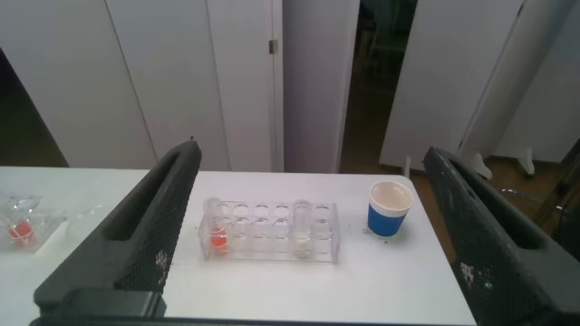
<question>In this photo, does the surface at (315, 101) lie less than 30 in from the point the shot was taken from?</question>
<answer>nope</answer>
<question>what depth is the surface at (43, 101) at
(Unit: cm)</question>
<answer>129.3 cm</answer>
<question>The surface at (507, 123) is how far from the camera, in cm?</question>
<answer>172.1 cm</answer>
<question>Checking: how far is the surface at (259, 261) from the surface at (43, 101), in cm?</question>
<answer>137.1 cm</answer>
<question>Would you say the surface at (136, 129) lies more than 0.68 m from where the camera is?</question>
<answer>yep</answer>
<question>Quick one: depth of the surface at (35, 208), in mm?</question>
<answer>581 mm</answer>
